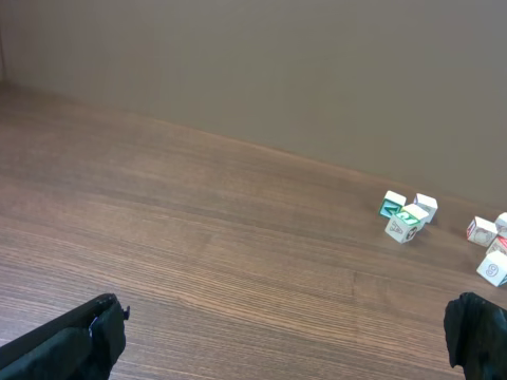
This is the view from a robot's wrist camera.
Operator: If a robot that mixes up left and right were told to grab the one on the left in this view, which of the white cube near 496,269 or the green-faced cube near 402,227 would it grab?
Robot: the white cube
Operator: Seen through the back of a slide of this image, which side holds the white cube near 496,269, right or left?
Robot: left
